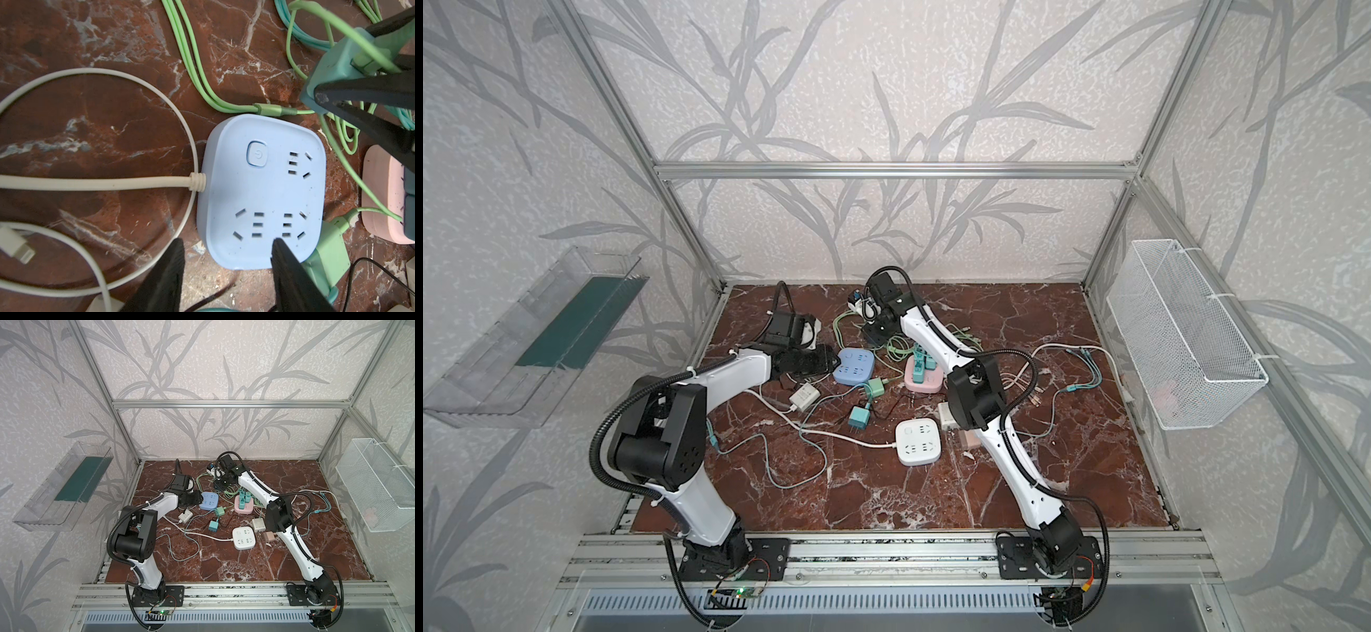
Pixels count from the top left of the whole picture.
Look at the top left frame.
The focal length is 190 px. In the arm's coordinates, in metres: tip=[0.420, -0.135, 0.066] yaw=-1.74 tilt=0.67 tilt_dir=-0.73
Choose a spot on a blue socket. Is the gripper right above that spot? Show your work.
Blue socket: at (261, 189)
Where the gripper would land: (210, 232)
Gap right in the image ≈ 0.036 m
Gap up in the image ≈ 0.023 m
Image right, in the arm's axes = (cos(yaw), sin(yaw)) = (cos(-1.74), sin(-1.74)) = (-0.168, -0.986)
Image up, in the arm's axes = (-sin(yaw), cos(yaw)) = (0.986, -0.168)
Move = gap right × image right + gap up × image up = 0.036 × (-0.168, -0.986) + 0.023 × (0.986, -0.168) = (0.017, -0.039) m
New position = tip + move = (0.420, -0.135) + (0.017, -0.039) = (0.437, -0.174) m
Distance to move = √(0.017² + (-0.039)²) = 0.043 m
Lined up (within 0.02 m)? 0.043 ≥ 0.02, so no
